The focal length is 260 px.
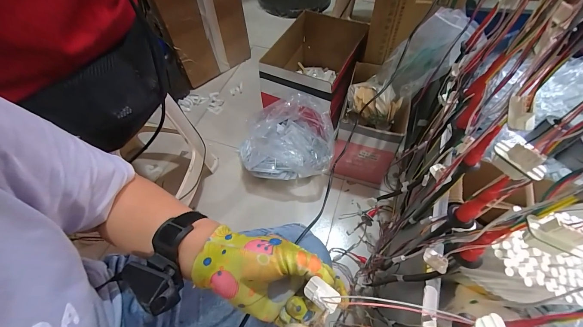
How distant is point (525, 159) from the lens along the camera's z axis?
0.22m

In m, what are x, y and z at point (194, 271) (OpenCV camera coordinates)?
(-0.095, 0.106, 0.258)

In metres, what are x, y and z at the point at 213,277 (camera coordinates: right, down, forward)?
(-0.075, 0.110, 0.253)

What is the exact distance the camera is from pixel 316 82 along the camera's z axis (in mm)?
777

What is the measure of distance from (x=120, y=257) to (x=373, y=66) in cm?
80.0

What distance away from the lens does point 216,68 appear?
3.828 feet

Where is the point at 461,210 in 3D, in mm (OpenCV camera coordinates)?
(203, 56, 314)

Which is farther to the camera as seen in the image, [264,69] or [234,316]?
[264,69]

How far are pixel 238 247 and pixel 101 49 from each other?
353mm

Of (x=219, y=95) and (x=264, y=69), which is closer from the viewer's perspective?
(x=264, y=69)

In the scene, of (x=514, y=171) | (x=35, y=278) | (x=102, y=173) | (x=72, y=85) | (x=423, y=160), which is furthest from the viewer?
(x=423, y=160)

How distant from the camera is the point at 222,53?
44.86 inches

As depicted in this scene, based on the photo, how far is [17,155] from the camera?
19.6cm

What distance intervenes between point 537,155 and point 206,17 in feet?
3.56

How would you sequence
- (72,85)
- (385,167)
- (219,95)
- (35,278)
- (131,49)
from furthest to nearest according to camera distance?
(219,95) → (385,167) → (131,49) → (72,85) → (35,278)

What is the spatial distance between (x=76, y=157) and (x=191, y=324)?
255 millimetres

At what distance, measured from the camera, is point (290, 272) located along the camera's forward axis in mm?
246

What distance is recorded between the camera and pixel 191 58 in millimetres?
1063

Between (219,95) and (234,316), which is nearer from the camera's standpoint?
(234,316)

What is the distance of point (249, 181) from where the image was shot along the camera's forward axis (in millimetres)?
889

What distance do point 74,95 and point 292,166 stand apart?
57.4 cm

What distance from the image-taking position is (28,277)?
20.3cm

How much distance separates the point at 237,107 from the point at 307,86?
38.1 cm
